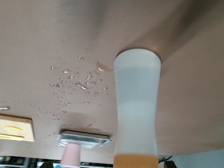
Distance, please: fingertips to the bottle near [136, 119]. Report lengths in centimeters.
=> 7.8 centimeters in a straight line.
